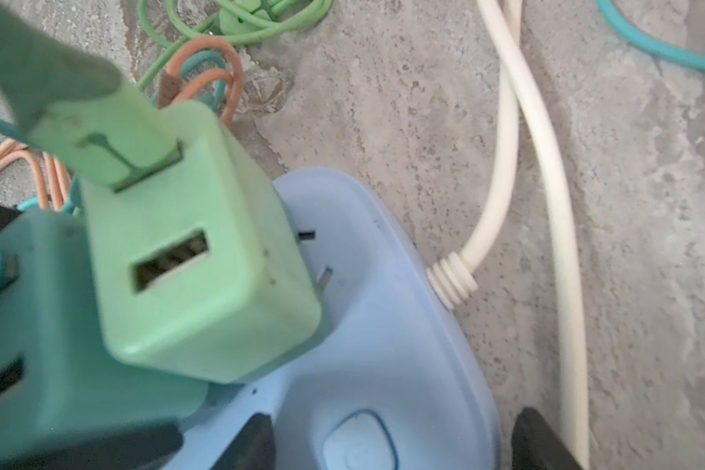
Q: Which of the gripper's sides, right or left, faces away from the small teal plastic cube plug near x=78, y=414 from the wrist camera's view?
A: right
Q: Measured horizontally, which is nearer the left border of the photo: the light green plastic cube plug near x=206, y=272 or the small teal plastic cube plug near x=78, y=414?
A: the small teal plastic cube plug
Q: Using top-left origin pixel coordinates, which of the light green plastic cube plug near x=206, y=272 or the small teal plastic cube plug near x=78, y=414 has the maximum vertical coordinate?
A: the small teal plastic cube plug
Q: Stitching this image onto the left end of a panorama, would the light green plastic cube plug near x=206, y=272 sit nearer the stitch line than the far edge?
A: no
